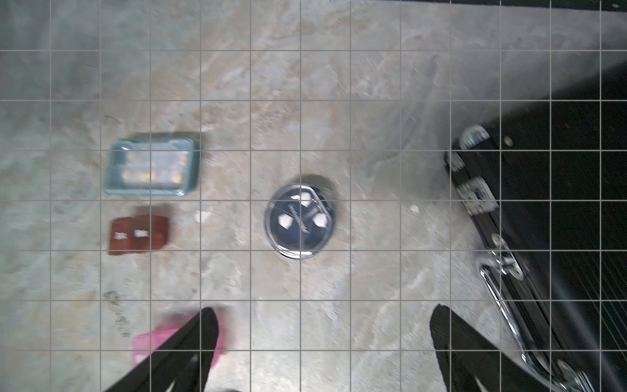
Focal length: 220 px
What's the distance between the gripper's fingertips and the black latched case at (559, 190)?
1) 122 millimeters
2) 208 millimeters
2
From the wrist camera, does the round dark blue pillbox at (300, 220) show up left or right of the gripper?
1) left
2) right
1
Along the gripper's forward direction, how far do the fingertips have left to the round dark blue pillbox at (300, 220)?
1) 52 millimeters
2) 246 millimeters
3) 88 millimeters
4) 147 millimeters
4
